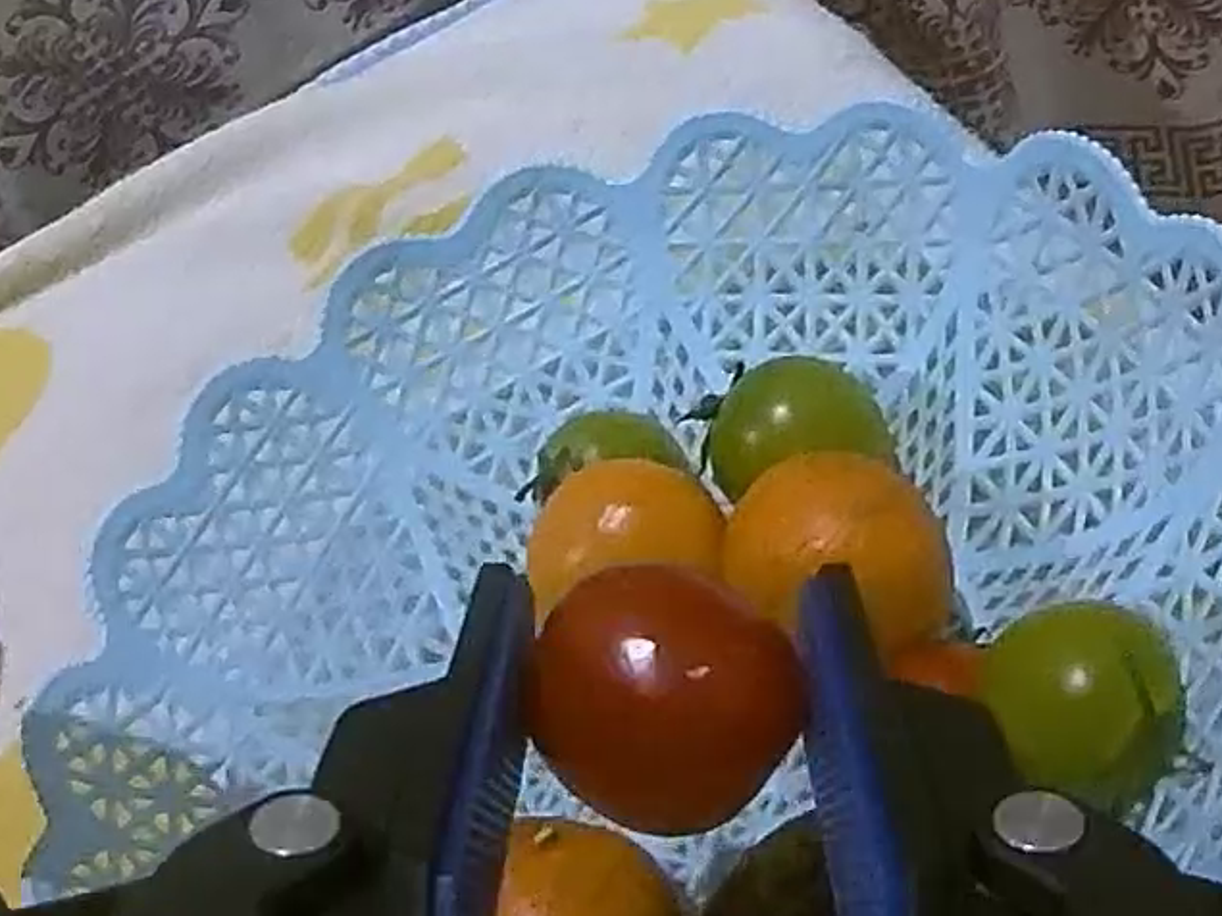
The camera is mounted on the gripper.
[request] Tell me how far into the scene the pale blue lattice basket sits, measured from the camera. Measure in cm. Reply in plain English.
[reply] In this image, the depth of the pale blue lattice basket is roughly 20.1 cm.
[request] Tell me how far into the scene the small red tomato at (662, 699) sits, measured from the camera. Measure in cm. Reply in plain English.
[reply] In this image, the depth of the small red tomato at (662, 699) is roughly 10.9 cm.
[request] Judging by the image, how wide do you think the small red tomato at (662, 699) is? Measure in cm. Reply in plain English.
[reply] The breadth of the small red tomato at (662, 699) is about 2.7 cm.
